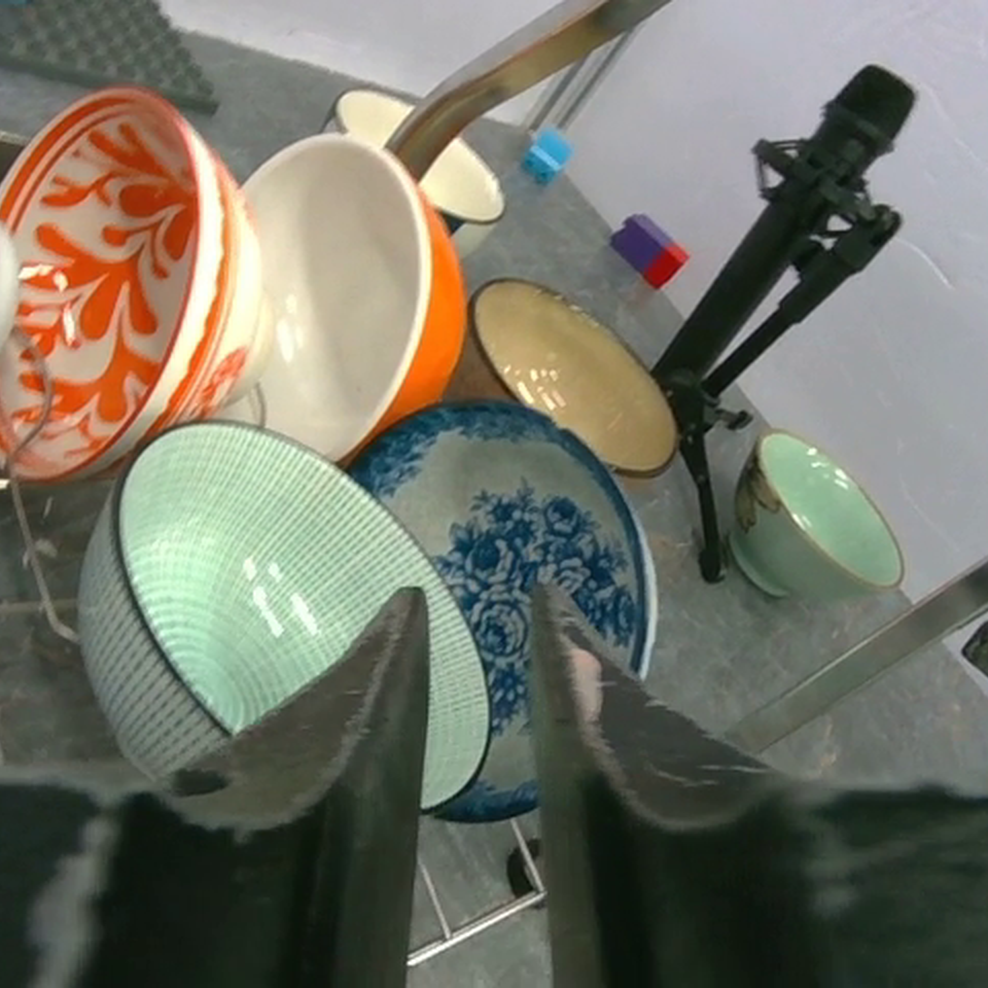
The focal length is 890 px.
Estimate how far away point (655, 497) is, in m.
0.549
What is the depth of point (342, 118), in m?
0.485
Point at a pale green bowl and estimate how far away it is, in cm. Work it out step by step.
Location: (787, 513)
Edges: (743, 471), (865, 594)
Size in pixels = √((865 − 743)² + (594 − 471)²) = 173 px
Physical size ≈ 9.6 cm
Depth = focal length × physical size ÷ size in pixels = 890 × 9.6 ÷ 173 = 49.4 cm
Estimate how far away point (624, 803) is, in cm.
6.5
